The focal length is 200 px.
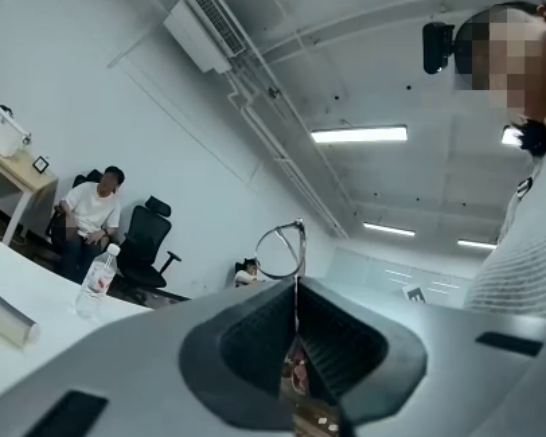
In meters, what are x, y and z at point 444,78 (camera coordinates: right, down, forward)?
(1.909, -1.471, 1.448)

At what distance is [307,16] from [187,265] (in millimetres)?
3485

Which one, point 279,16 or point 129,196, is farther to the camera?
point 129,196

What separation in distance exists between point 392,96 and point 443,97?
65.5 centimetres

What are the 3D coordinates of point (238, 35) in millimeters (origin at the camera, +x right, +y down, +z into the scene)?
(-436, -2001, 1695)

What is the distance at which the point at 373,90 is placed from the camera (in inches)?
82.94

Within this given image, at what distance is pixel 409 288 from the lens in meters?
0.222

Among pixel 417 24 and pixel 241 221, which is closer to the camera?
pixel 417 24

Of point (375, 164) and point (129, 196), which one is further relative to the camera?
point (375, 164)

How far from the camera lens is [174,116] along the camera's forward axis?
230.5 centimetres

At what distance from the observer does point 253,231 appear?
367.2 cm

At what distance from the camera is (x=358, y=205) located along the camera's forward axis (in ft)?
16.342

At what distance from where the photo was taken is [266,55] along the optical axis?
222.3cm

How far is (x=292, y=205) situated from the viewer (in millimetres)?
4299

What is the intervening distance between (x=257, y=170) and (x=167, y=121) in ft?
5.541

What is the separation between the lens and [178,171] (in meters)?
2.546

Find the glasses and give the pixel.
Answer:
(281, 246)

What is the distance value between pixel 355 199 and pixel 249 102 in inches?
146.42
